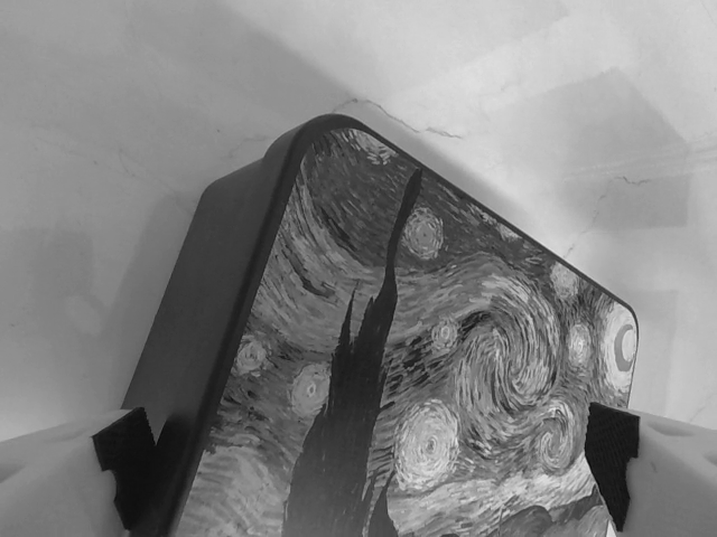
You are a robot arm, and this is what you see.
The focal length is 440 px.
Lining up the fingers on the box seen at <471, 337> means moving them 2.9 centimetres right and 0.1 centimetres up.
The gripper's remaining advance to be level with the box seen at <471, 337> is 3.3 centimetres.
